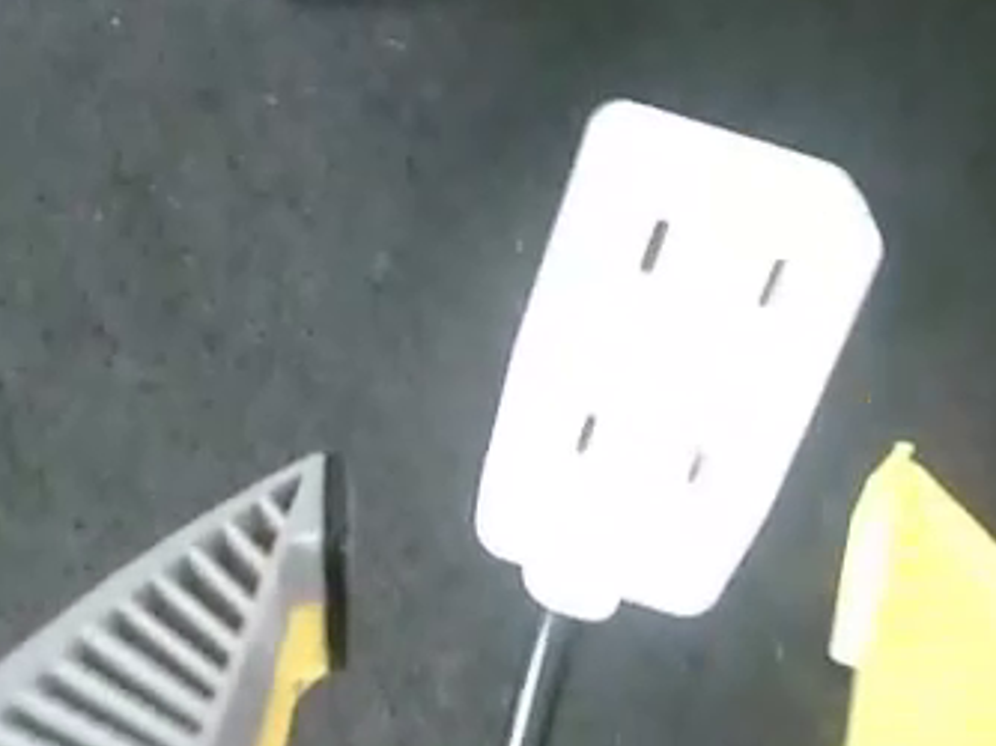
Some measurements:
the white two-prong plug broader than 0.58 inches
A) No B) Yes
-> B
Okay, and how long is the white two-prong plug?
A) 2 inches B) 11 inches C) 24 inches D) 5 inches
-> A
